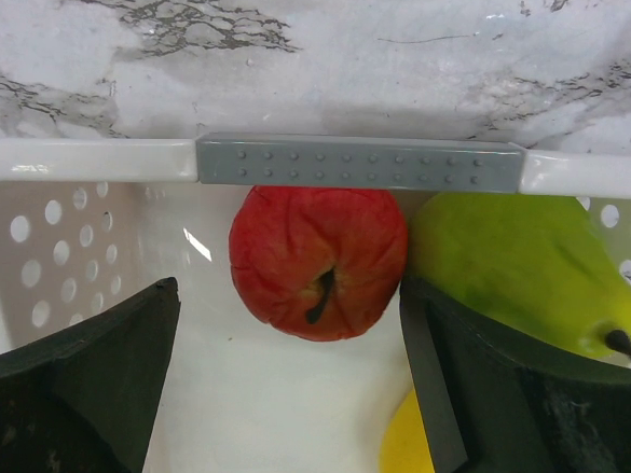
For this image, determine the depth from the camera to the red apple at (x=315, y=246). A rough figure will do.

Approximately 0.13 m.

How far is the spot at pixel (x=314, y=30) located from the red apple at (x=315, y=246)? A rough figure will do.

I get 0.09 m.

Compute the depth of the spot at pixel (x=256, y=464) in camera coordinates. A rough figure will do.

I'd say 0.25 m.

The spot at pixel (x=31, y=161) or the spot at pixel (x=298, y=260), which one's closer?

The nearer one is the spot at pixel (x=31, y=161).

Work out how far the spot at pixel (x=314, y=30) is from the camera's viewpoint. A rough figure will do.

The depth is 0.17 m.

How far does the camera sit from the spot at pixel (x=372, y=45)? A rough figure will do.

About 0.17 m from the camera.

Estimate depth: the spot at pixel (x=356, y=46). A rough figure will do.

It's 0.17 m away.

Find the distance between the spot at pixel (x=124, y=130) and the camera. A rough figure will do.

Somewhere near 0.18 m.

